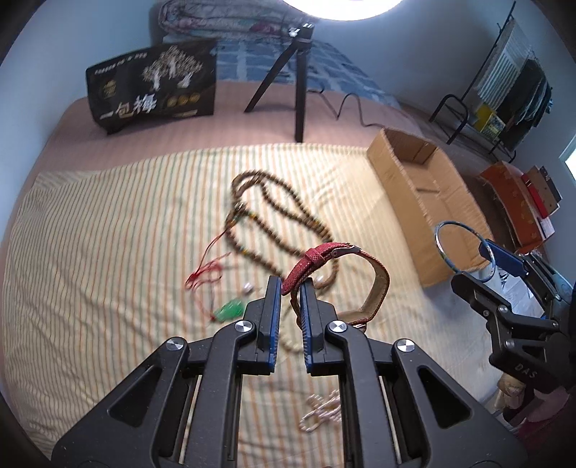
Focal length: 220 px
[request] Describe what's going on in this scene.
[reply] A black gripper is positioned over a table covered with a striped cloth, with a curved band that has a red section near its tips. Beads and other small trinkets lie on the cloth, with an open box to the right and a dark printed item toward the back. Another black robotic gripper at the right is near a thin blue ring.
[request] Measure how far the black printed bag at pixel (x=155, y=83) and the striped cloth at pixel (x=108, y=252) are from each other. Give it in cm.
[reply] Somewhere around 26.9 cm.
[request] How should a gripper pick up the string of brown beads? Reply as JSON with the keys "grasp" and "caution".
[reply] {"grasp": "Close gently around a few beads and the cord together, then lift slowly", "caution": "Avoid tugging, since the loops could snag on nearby items or the cord could break"}
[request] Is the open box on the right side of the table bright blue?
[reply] No, the open box is tan or light brown.
